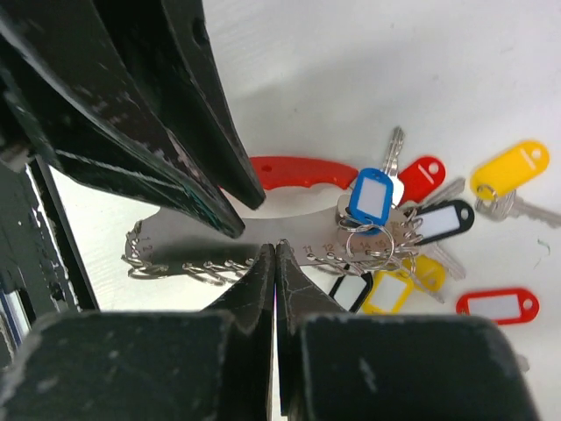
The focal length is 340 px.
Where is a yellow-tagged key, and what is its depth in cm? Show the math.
Pixel: (514, 167)
Opposite edges: (473, 192), (546, 148)
Size in pixels = sqrt((546 - 473)^2 + (192 - 148)^2) = 85 px
Actual size: about 4.9 cm
Depth = focal length * actual size / size in pixels = 340 * 4.9 / 85 = 19.6 cm
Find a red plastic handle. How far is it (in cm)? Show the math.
Pixel: (277, 171)
Opposite edges: (304, 158), (304, 186)
Size in pixels = 186 - 158 = 28 px
Actual size: about 1.9 cm
Depth = focal length * actual size / size in pixels = 340 * 1.9 / 28 = 23.1 cm
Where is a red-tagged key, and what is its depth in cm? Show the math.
Pixel: (423, 175)
Opposite edges: (404, 192), (440, 161)
Size in pixels = sqrt((440 - 404)^2 + (192 - 161)^2) = 48 px
Actual size: about 2.9 cm
Depth = focal length * actual size / size in pixels = 340 * 2.9 / 48 = 20.5 cm
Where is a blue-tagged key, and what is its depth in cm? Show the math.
Pixel: (371, 197)
Opposite edges: (352, 192), (391, 201)
Size in pixels = sqrt((391 - 352)^2 + (201 - 192)^2) = 40 px
Actual size: about 2.1 cm
Depth = focal length * actual size / size in pixels = 340 * 2.1 / 40 = 17.9 cm
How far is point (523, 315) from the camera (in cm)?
21.1
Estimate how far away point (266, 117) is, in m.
0.232
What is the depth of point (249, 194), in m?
0.158
